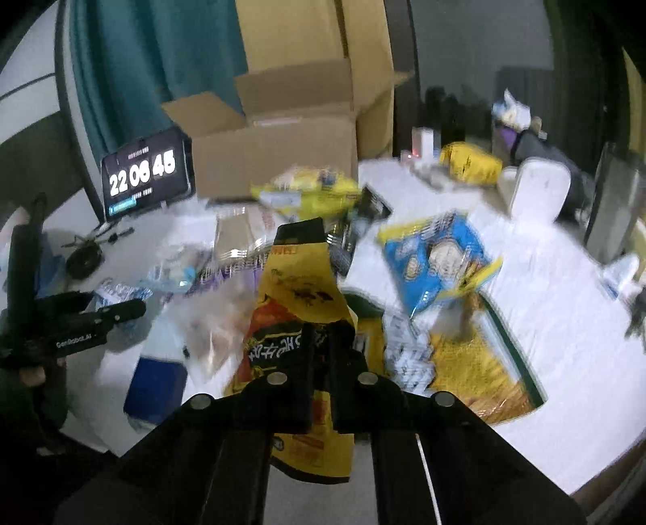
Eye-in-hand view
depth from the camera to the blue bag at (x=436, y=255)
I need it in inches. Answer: 8.1
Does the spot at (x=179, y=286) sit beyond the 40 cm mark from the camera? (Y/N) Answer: N
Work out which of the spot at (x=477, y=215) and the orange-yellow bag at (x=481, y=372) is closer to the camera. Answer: orange-yellow bag at (x=481, y=372)
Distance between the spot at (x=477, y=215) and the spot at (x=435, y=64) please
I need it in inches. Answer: 19.6
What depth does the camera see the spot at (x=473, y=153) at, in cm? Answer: 31.4
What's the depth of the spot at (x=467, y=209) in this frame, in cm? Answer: 30.9
